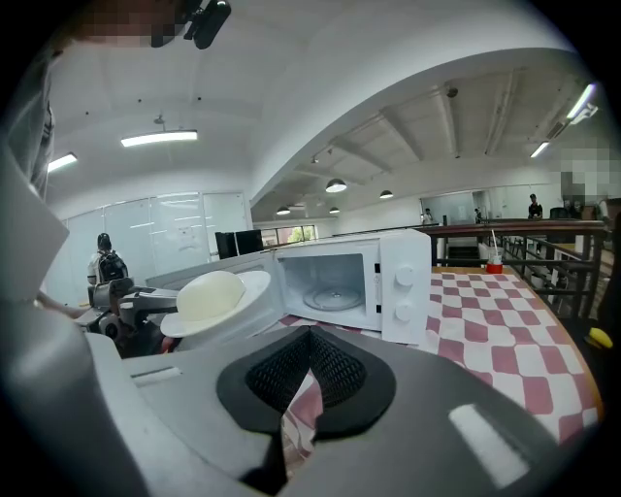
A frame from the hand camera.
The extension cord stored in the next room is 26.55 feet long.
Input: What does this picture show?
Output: A wide-angle view past a gripper shows an open white microwave on a table with a checkered cover, inside a large white room with a few people in the background.
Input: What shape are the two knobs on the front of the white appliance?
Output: The knobs are round.
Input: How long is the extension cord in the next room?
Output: 26.55 feet
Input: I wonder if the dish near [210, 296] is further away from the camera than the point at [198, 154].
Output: nope
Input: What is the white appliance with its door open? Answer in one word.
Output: Microwave
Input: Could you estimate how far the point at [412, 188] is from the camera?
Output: 14.3 ft
